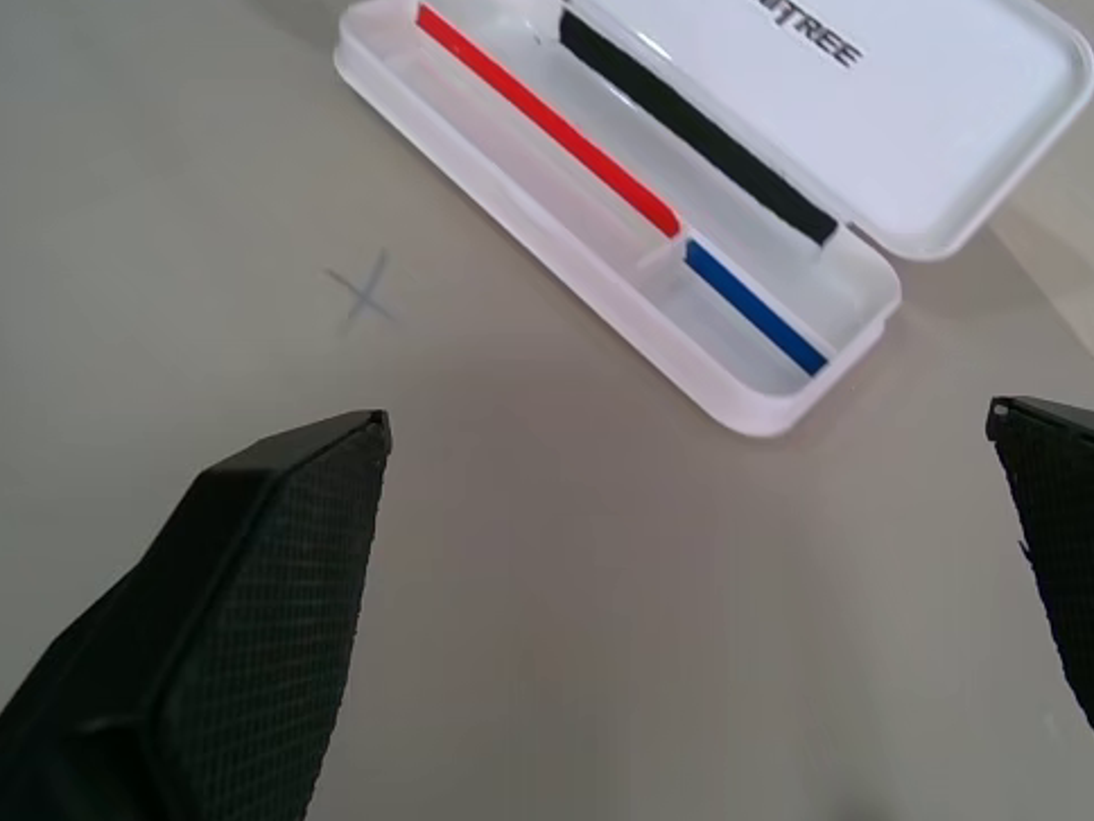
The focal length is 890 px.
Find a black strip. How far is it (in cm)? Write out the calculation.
Location: (595, 50)
Endpoints: (561, 22), (830, 237)
Size in pixels = √((830 - 561)² + (237 - 22)²) = 344 px
True size ≈ 12.9 cm
Depth = focal length · true size / size in pixels = 890 · 12.9 / 344 = 33.4 cm
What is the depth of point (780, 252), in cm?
30.3
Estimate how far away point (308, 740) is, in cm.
7.7
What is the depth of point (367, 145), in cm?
29.5
